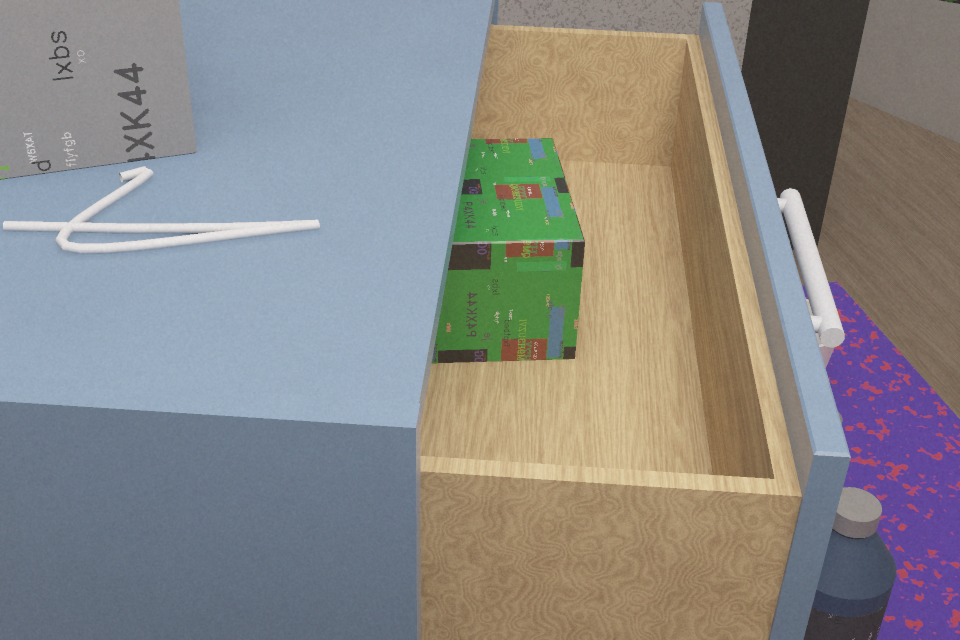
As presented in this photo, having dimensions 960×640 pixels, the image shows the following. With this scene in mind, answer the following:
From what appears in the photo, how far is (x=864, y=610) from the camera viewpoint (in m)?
0.715

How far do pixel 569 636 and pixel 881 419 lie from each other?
2.125ft

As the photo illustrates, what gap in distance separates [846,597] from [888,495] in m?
0.254

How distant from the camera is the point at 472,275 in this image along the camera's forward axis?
0.582m

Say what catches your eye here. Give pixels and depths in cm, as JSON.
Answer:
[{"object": "box", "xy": [512, 258], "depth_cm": 57.9}]

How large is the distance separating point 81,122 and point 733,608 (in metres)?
0.324

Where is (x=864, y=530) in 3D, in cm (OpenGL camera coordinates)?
(22.5, -12.3, -70.2)

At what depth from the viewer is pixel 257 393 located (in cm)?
38.4

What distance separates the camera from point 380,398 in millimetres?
384

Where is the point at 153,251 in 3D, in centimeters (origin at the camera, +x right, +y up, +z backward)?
(-12.4, 2.6, -45.5)

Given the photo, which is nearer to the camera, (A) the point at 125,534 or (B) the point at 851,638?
(A) the point at 125,534

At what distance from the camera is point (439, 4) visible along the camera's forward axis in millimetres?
689

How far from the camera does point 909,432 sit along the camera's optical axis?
1.005 meters

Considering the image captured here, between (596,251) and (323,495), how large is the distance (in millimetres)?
353

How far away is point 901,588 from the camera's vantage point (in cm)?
85.8

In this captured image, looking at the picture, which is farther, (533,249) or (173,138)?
(533,249)

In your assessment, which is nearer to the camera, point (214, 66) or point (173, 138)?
point (173, 138)

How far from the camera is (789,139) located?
2.882 metres
